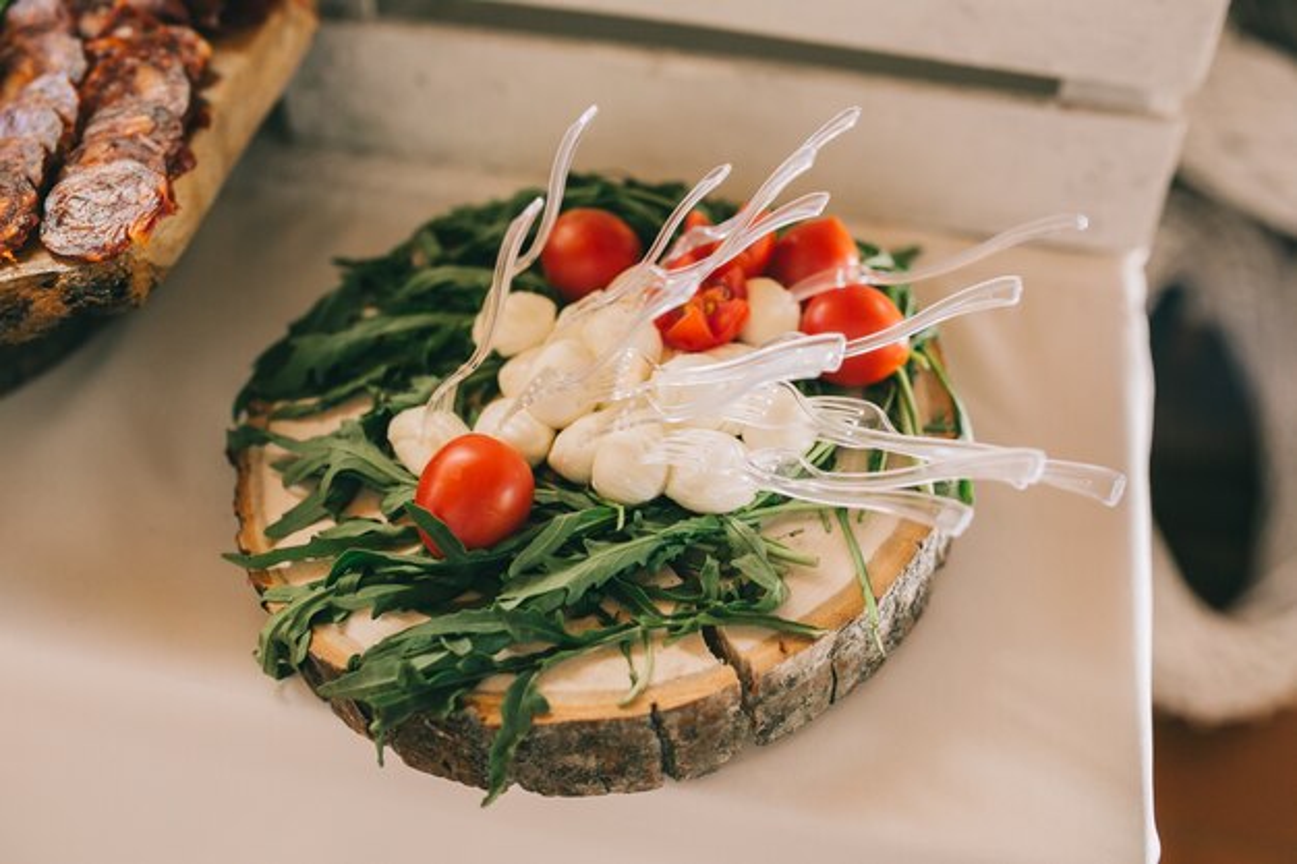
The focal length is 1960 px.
Query: open gripper how much for the cherry tomato at (475, 492)?
[A] 0.018m
[B] 0.036m
Result: [B] 0.036m
Query: How much does the charred meat piece at (104, 210) measure along its longest side?
[A] 0.045m
[B] 0.007m
[C] 0.013m
[D] 0.025m
Result: [A] 0.045m
Query: What is the true 3D distance from the cherry tomato at (475, 492) to the white mozzarella ball at (570, 396)?
[A] 0.052m
[B] 0.029m
Result: [A] 0.052m
Query: Is the white mozzarella ball at (570, 396)'s width under 0.01m?
[A] No
[B] Yes
Result: [A] No
